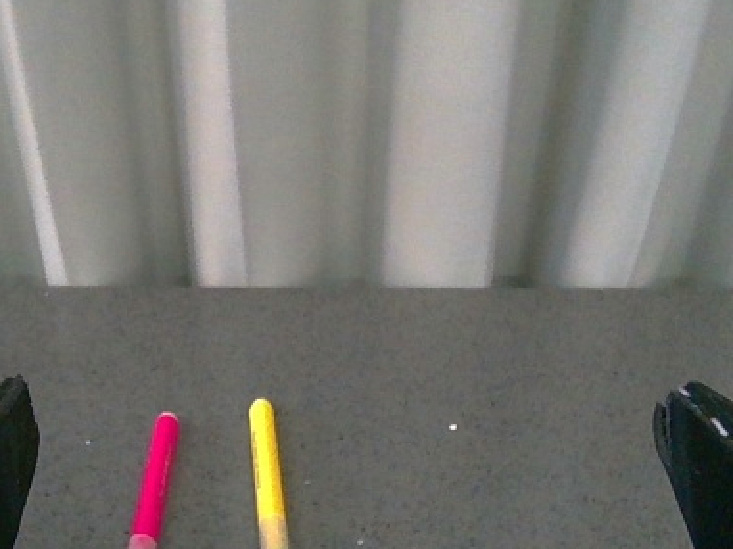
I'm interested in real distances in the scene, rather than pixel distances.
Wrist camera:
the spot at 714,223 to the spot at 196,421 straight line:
49.7 centimetres
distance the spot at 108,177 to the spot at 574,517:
42.5 centimetres
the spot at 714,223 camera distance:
72.4 centimetres
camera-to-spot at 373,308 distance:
63.4 centimetres
